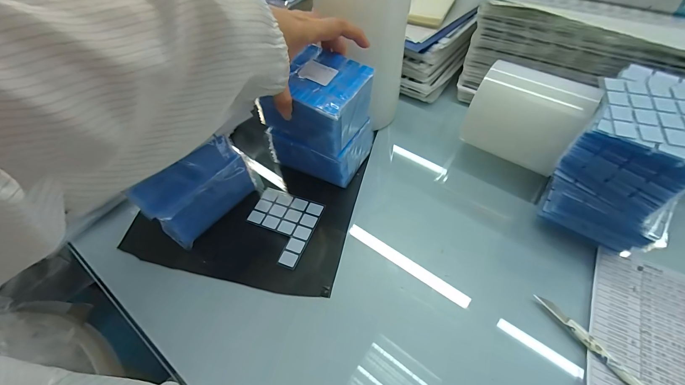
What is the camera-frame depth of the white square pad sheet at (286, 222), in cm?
40.1
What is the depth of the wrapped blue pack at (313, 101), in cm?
38.4
